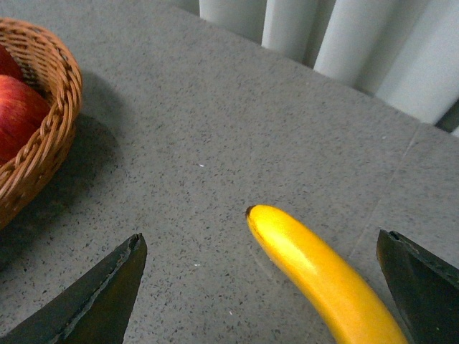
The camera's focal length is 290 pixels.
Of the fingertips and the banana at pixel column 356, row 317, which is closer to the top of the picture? The fingertips
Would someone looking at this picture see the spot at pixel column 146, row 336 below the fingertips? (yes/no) Yes
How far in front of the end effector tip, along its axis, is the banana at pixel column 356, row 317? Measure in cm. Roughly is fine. Approx. 3 cm
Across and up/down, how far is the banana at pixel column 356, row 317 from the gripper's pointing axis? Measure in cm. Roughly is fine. 7 cm right, then 9 cm down
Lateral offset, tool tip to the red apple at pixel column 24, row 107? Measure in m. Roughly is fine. 0.17 m left
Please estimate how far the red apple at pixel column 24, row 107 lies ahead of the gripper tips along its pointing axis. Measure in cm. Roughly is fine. Approx. 15 cm
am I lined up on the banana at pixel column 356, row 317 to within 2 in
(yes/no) No
